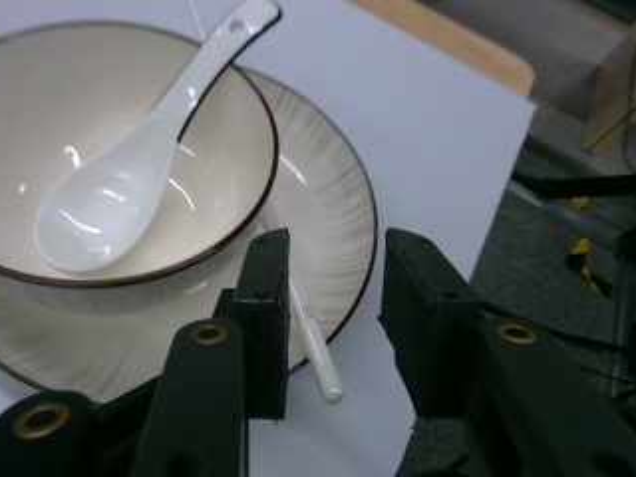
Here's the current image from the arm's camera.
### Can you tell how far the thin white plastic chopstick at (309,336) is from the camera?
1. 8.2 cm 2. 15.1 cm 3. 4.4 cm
2.

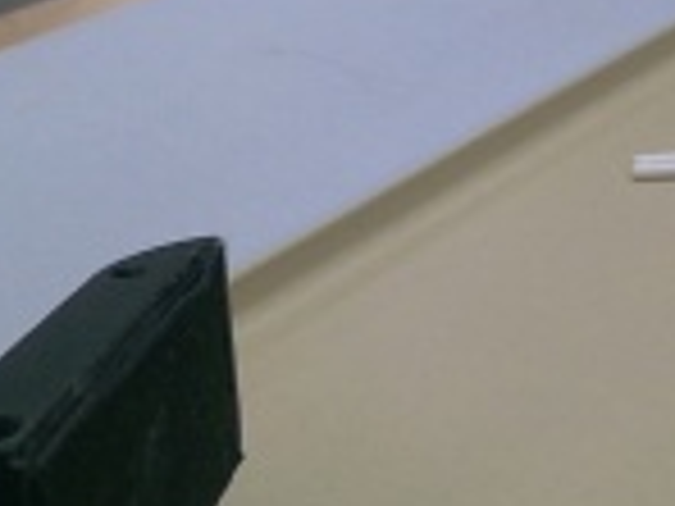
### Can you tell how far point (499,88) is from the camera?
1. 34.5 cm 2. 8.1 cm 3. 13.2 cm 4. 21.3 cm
1.

